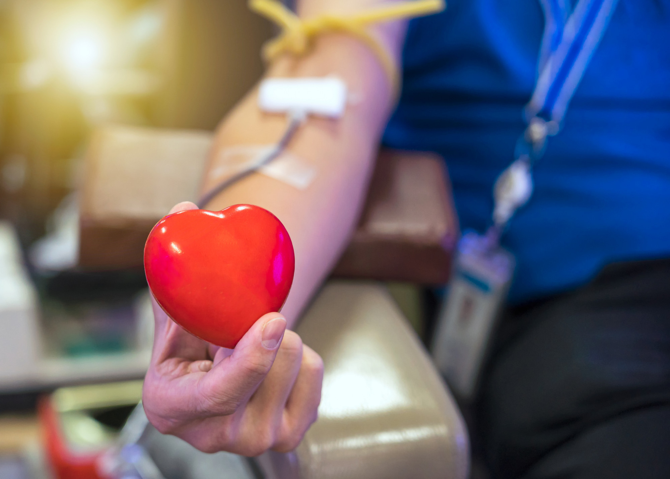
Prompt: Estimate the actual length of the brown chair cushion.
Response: About 25 cm

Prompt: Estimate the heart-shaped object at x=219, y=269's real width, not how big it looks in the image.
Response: About 6 cm

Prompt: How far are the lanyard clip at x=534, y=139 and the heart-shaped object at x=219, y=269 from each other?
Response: About 30 cm

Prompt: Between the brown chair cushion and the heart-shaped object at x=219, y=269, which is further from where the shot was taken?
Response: The brown chair cushion

